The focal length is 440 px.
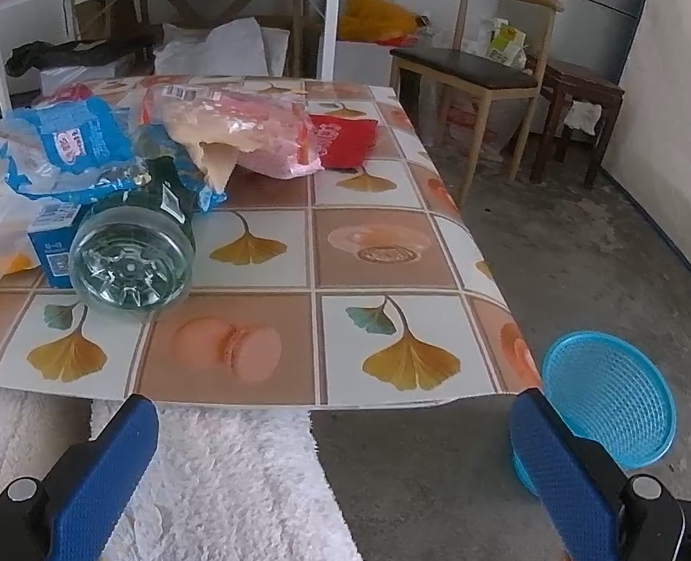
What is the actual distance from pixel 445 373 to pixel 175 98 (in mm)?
252

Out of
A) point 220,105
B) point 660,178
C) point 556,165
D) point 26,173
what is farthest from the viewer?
point 556,165

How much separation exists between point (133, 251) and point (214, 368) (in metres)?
0.07

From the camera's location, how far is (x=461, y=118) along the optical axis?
1591 mm

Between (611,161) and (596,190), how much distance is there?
0.808ft

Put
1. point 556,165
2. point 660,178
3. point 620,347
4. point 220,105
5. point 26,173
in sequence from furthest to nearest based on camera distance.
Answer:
point 556,165, point 660,178, point 620,347, point 220,105, point 26,173

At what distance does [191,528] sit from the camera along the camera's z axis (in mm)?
155

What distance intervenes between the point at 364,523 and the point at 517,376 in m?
0.49

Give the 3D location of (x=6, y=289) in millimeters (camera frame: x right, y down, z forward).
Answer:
(-236, 7, 236)

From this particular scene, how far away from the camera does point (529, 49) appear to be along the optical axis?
5.544ft

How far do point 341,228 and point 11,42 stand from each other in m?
2.22

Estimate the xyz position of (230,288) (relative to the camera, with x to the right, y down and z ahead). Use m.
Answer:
(-0.070, 0.005, 0.258)

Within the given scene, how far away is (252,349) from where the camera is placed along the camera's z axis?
22.4cm

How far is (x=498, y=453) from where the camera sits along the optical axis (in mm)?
698

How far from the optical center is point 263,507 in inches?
6.72

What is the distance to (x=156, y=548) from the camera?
0.14 m

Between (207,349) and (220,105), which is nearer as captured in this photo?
(207,349)

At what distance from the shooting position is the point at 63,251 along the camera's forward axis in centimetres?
22.9

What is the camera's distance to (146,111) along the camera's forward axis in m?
0.26

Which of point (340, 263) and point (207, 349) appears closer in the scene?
point (207, 349)

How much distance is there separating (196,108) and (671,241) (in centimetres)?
168.5

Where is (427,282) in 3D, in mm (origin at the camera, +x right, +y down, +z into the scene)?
(53, 1, 278)

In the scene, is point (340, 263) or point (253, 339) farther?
point (340, 263)
